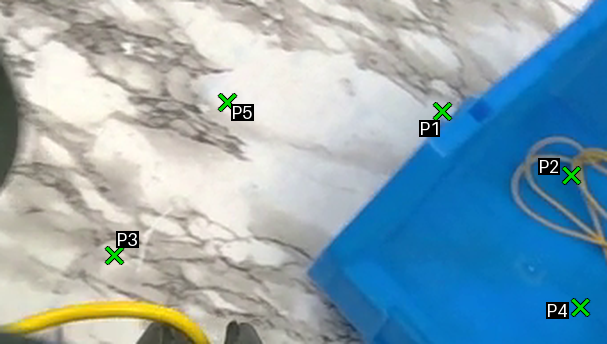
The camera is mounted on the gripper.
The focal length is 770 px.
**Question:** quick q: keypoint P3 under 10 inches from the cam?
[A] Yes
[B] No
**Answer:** [B]

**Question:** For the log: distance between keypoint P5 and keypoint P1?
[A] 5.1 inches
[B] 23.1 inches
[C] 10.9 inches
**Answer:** [A]

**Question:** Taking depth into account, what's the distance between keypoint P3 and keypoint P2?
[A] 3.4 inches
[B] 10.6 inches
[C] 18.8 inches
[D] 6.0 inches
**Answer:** [B]

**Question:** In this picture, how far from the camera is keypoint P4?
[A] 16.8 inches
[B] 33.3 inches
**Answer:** [A]

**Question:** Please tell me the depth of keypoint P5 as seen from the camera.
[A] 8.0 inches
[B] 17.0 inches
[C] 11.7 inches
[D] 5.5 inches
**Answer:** [B]

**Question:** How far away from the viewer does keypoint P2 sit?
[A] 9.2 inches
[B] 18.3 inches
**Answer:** [B]

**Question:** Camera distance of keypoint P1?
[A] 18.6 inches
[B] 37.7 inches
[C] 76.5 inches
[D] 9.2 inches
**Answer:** [A]

